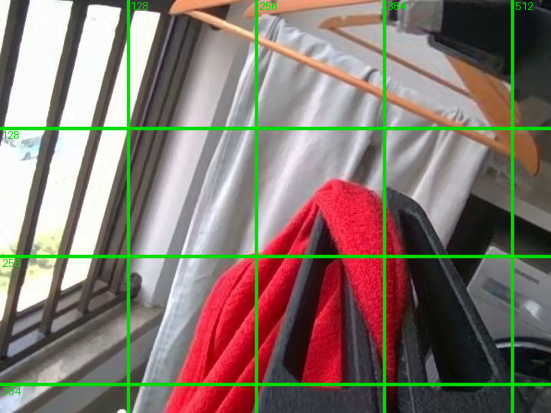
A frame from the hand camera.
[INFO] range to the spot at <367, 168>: 84 centimetres
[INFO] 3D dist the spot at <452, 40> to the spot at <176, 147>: 131 centimetres
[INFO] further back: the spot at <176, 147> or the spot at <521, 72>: the spot at <176, 147>
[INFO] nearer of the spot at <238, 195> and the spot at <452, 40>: the spot at <452, 40>
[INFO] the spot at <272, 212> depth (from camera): 91 centimetres
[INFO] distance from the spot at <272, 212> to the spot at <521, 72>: 62 centimetres
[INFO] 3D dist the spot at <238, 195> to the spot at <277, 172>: 7 centimetres
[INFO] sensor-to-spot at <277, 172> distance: 91 centimetres
